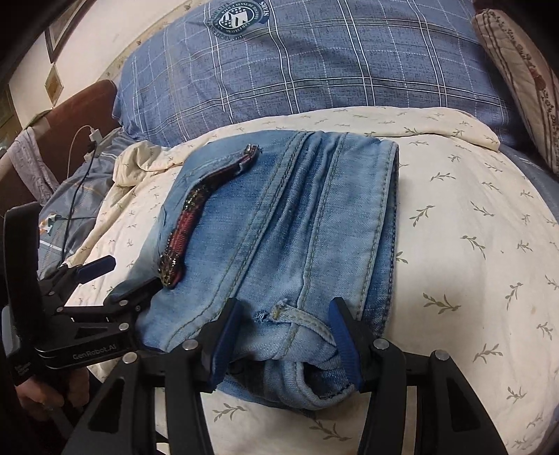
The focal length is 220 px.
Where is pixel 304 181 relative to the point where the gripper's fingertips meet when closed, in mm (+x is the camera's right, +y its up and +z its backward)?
(12, 78, -7)

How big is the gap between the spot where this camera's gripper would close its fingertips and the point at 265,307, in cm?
2.6

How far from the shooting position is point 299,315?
9.8cm

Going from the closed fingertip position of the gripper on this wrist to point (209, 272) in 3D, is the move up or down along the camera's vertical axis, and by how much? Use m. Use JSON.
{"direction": "up", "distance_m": 0.021}

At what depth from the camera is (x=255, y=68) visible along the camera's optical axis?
1.115 feet

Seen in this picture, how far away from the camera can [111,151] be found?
1.518 ft

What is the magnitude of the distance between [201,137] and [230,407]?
526 mm

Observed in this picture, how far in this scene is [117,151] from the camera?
46.4cm

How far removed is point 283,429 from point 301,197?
0.15 m

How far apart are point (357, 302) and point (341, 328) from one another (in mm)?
21

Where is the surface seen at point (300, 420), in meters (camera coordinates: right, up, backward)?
(0.010, -0.105, -0.098)

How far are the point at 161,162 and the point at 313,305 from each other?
48.9cm

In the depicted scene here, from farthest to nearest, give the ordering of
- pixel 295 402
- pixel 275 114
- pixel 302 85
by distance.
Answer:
pixel 275 114 > pixel 302 85 > pixel 295 402

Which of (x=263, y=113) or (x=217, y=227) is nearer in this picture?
(x=217, y=227)

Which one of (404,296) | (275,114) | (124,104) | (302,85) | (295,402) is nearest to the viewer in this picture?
(295,402)

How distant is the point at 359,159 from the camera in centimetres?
13.7

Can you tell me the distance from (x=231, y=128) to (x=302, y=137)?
34.5cm

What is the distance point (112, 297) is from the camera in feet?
0.41

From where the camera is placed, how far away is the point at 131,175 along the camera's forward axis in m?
0.40

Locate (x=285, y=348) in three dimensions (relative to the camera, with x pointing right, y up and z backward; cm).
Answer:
(0.1, -4.7, -9.1)

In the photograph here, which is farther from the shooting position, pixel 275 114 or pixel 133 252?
pixel 275 114

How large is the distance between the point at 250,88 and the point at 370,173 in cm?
39.6

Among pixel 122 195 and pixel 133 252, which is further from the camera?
pixel 122 195

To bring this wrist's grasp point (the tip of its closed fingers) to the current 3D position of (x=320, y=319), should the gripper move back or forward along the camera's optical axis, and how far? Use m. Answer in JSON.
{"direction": "back", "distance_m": 0.029}

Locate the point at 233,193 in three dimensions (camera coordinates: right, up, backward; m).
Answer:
(-0.034, 0.035, -0.139)

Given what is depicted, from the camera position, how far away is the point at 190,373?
59mm

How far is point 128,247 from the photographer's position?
256 mm
